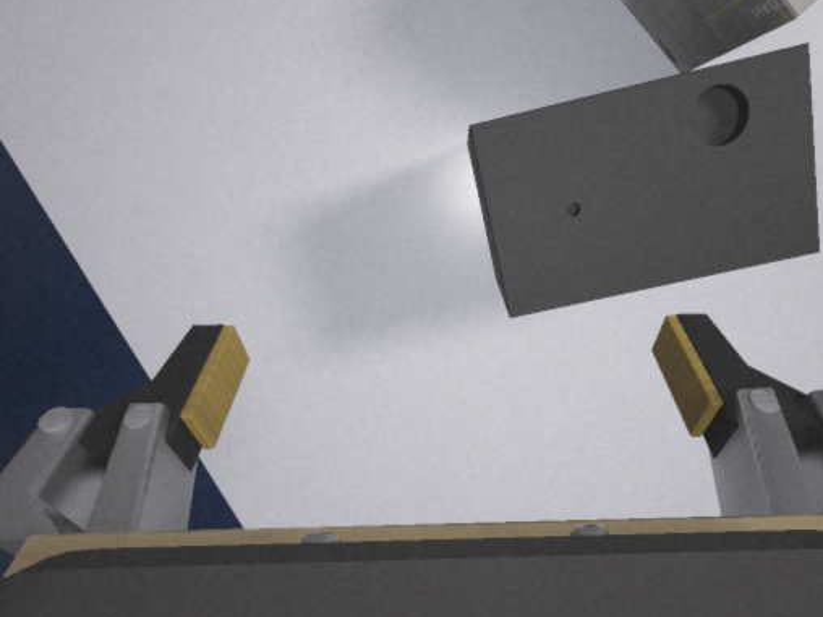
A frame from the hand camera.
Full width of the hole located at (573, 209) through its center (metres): 0.005 m
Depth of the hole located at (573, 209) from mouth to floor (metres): 0.006 m
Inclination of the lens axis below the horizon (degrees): 73 degrees
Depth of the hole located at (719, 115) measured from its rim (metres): 0.007 m
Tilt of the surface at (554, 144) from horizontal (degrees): 0 degrees
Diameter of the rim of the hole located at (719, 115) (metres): 0.020 m
